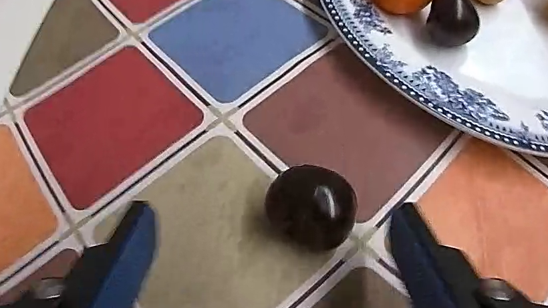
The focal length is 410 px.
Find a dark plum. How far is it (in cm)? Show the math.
Location: (311, 204)
Edges: (270, 184), (352, 225)
Size in pixels = √((352 − 270)² + (225 − 184)²) = 92 px
Actual size ≈ 3.0 cm
Distance = focal length × actual size / size in pixels = 410 × 3.0 / 92 = 13.4 cm
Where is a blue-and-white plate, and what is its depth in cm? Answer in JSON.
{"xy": [508, 87], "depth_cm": 17.0}
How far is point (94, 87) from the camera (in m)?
0.184
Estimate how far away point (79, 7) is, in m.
0.221
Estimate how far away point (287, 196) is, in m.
0.126
